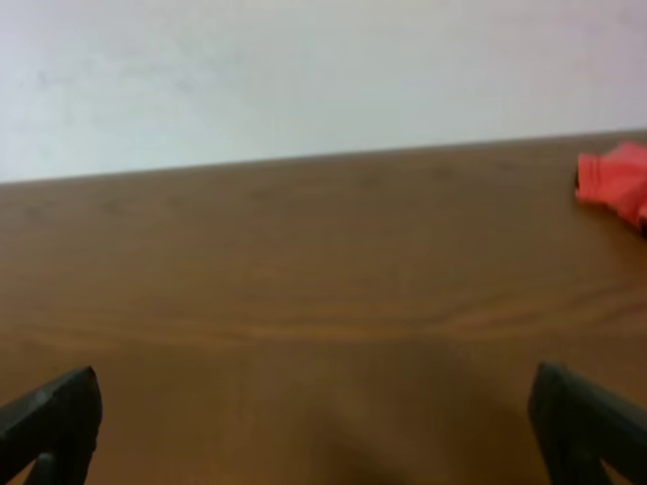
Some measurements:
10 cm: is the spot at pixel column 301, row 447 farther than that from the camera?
yep
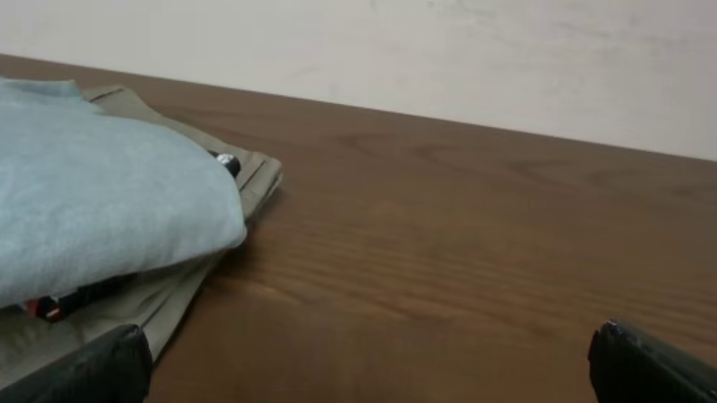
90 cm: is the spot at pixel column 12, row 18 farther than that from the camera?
nope
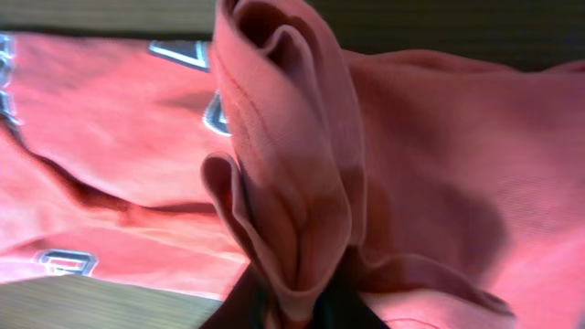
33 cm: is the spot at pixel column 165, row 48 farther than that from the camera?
nope
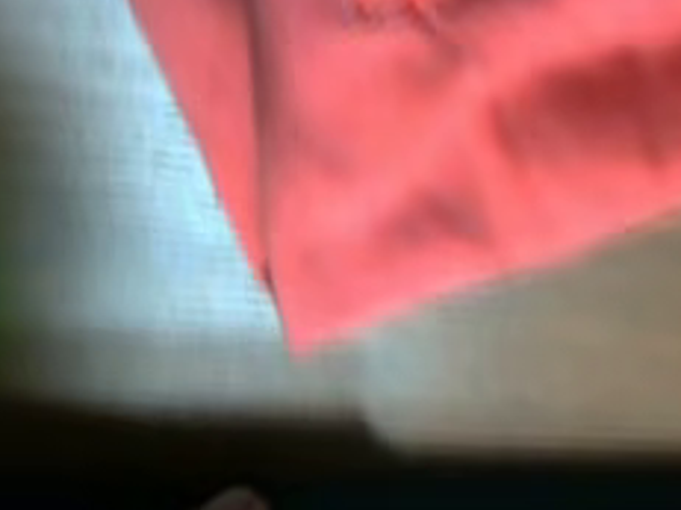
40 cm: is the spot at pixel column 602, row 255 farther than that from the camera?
nope
